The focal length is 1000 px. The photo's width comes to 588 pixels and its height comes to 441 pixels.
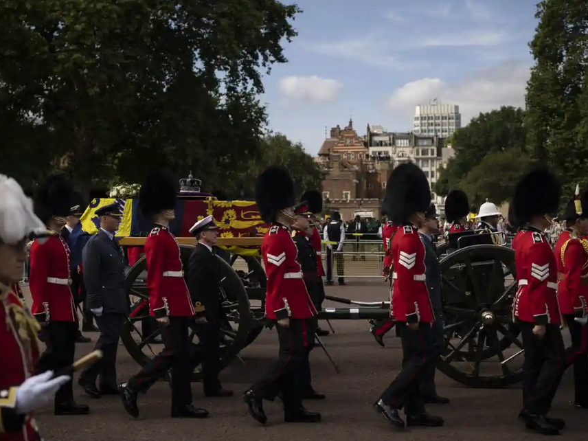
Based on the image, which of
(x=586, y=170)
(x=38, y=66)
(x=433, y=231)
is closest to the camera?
(x=433, y=231)

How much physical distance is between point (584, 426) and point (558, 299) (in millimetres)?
1143

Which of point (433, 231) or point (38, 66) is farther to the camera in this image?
point (38, 66)

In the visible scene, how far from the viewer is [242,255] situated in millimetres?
10443

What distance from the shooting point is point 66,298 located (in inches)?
304

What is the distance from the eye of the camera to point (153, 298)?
25.6ft

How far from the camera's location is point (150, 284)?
7889 millimetres

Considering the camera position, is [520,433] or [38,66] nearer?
[520,433]

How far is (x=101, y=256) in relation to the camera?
8.63m

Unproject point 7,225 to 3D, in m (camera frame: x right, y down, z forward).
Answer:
(-0.94, 0.02, 3.28)

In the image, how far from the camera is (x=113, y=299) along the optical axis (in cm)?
858

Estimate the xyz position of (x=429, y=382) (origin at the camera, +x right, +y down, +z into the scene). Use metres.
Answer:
(1.14, 1.37, 8.45)

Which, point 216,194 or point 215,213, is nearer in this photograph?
point 215,213

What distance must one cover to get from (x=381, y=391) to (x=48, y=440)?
10.4ft

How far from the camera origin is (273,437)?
7.05 meters

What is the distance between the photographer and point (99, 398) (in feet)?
28.4

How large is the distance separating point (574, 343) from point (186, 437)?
315 centimetres

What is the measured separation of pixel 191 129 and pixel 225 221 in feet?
60.4

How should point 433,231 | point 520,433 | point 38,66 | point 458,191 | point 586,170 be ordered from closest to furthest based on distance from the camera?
1. point 520,433
2. point 433,231
3. point 458,191
4. point 38,66
5. point 586,170

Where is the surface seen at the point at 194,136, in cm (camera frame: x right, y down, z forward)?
(-281, -236, 2808)

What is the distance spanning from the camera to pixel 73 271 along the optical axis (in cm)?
1175

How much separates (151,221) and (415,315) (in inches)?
96.7

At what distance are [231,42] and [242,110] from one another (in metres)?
3.40
